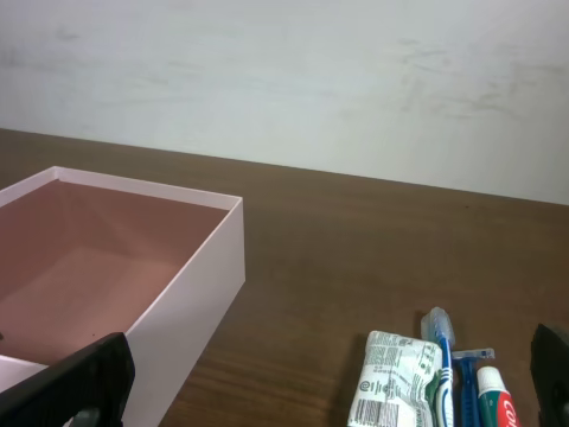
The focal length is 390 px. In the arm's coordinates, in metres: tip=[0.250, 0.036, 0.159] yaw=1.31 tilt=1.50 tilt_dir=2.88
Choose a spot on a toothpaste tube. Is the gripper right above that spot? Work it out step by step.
Toothpaste tube: pixel (494, 401)
Spot straight below the gripper: below the picture
Error right in the picture: about 0.130 m
Error up in the picture: about 0.098 m
Picture right, in the arm's axes = (cos(yaw), sin(yaw)) = (cos(1.31), sin(1.31)) = (0.258, 0.966)
Picture up, in the arm's axes = (-sin(yaw), cos(yaw)) = (-0.966, 0.258)
Move = error right * picture right + error up * picture up = 0.130 * (0.258, 0.966) + 0.098 * (-0.966, 0.258) = (-0.061, 0.151) m
Target = tip + move = (0.250, 0.036) + (-0.061, 0.151) = (0.189, 0.187) m
Distance to move = sqrt((-0.061)^2 + 0.151^2) = 0.163 m
Lined up (within 0.02 m)? 0.163 >= 0.02, so no
